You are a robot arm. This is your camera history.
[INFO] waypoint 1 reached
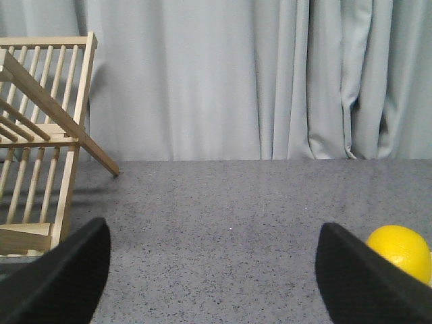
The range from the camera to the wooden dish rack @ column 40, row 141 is 18.5 inches.
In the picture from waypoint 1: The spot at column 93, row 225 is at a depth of 4.1 inches.
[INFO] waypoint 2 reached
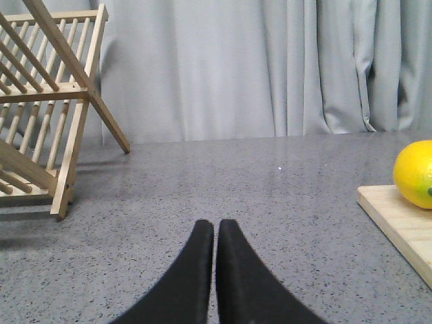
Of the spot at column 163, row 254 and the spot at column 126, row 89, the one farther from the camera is the spot at column 126, row 89.
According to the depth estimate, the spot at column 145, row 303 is 2.7 inches from the camera.
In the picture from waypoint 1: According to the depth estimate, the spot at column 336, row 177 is 25.9 inches from the camera.
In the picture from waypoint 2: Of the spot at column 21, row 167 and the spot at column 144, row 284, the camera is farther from the spot at column 21, row 167.
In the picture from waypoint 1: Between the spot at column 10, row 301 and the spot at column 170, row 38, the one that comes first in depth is the spot at column 10, row 301.
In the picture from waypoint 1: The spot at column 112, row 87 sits 26.3 inches from the camera.
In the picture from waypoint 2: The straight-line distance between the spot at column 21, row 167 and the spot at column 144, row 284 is 7.0 inches.
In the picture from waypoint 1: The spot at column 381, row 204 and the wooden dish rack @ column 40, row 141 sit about 21.4 inches from each other.
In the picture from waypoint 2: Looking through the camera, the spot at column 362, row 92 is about 26.1 inches away.
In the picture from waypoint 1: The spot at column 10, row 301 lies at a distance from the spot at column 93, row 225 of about 1.5 inches.
